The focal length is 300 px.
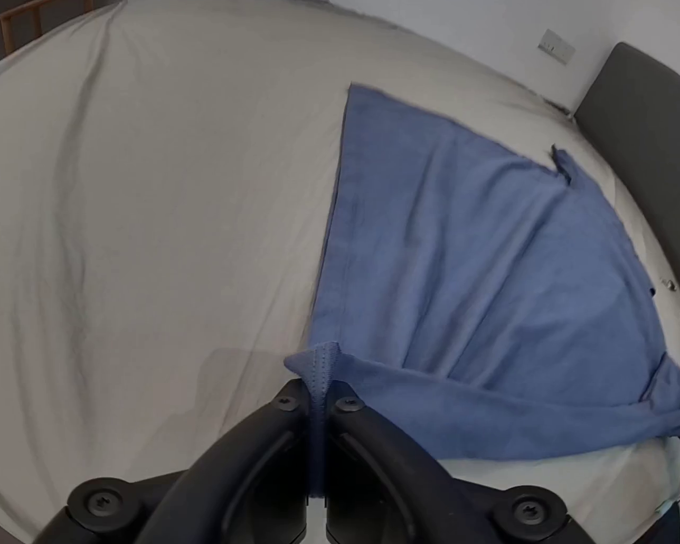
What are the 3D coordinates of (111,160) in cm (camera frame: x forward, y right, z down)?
(22.2, -22.2, -10.6)

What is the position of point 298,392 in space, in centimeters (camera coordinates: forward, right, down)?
(9.9, -1.4, 4.2)

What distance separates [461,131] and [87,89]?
0.594m

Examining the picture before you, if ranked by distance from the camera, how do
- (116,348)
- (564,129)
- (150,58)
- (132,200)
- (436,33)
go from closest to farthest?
(116,348) < (132,200) < (150,58) < (564,129) < (436,33)

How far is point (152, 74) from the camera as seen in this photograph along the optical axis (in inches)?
12.58

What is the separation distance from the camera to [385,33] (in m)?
0.777

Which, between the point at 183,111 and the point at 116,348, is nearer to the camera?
the point at 116,348

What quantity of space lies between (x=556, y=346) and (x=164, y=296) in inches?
13.39

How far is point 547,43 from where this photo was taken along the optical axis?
0.835m

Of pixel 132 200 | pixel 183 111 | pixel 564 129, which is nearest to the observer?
pixel 132 200

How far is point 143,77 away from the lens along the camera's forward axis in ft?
1.020

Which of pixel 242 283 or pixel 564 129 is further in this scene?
pixel 564 129

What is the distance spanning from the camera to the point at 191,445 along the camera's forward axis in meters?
0.141

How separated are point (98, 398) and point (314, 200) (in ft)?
0.749

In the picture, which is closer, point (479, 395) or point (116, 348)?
point (116, 348)

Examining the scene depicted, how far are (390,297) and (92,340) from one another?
21.5cm

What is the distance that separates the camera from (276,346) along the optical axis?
0.187 meters

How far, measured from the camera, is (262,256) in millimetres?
218

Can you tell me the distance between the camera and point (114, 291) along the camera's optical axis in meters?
0.169

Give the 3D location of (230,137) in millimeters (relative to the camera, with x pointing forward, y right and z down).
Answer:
(279, -114, -141)

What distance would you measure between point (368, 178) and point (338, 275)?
12.6 cm

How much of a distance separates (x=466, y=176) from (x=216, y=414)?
14.94 inches

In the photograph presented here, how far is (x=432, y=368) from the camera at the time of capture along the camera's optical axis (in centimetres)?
20.4
